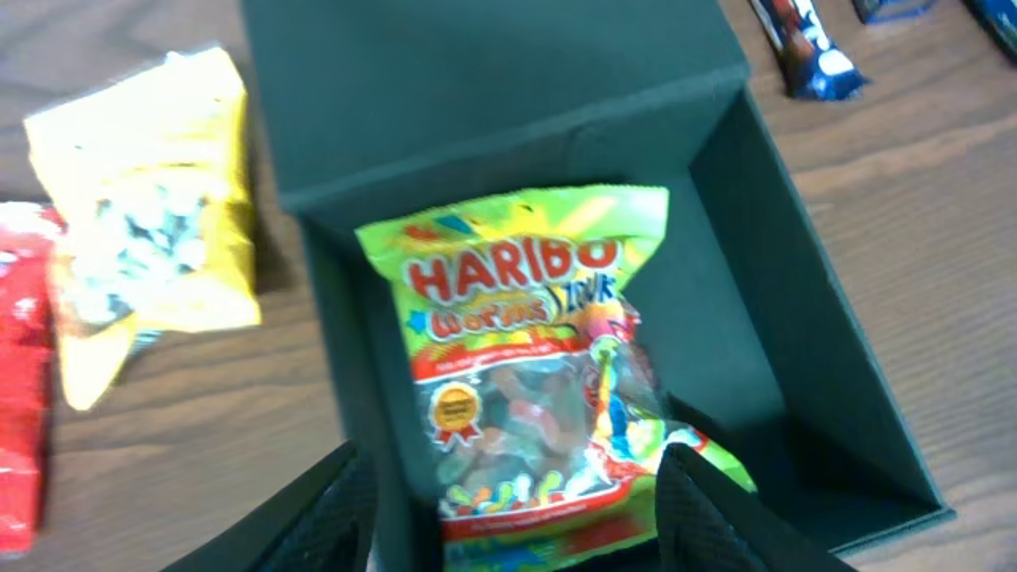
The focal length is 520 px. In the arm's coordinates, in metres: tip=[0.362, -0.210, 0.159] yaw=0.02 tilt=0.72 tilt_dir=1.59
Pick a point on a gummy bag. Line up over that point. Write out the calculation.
Gummy bag: at (525, 382)
Where the gripper would land: (506, 443)
Error right in the image: about 0.009 m
Error up in the image: about 0.028 m
Image right, in the arm's axes = (cos(yaw), sin(yaw)) = (cos(0.02), sin(0.02)) = (1.000, 0.020)
Image up, in the arm's axes = (-sin(yaw), cos(yaw)) = (-0.020, 1.000)
Move = error right * image right + error up * image up = 0.009 * (1.000, 0.020) + 0.028 * (-0.020, 1.000) = (0.008, 0.028) m
New position = tip + move = (0.362, -0.210) + (0.008, 0.028) = (0.370, -0.182) m
Length of the move = sqrt(0.008^2 + 0.028^2) = 0.029 m
Lined up before the move (within 0.02 m)? 0.029 >= 0.02, so no
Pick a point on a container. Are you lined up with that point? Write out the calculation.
Container: at (796, 318)
Where the gripper would land: (506, 443)
Error right in the image: about 0.127 m
Error up in the image: about 0.054 m
Image right, in the arm's axes = (cos(yaw), sin(yaw)) = (cos(0.02), sin(0.02)) = (1.000, 0.020)
Image up, in the arm's axes = (-sin(yaw), cos(yaw)) = (-0.020, 1.000)
Move = error right * image right + error up * image up = 0.127 * (1.000, 0.020) + 0.054 * (-0.020, 1.000) = (0.126, 0.057) m
New position = tip + move = (0.362, -0.210) + (0.126, 0.057) = (0.488, -0.153) m
Length of the move = sqrt(0.126^2 + 0.057^2) = 0.138 m
Lined up (within 0.02 m)? 0.138 >= 0.02, so no
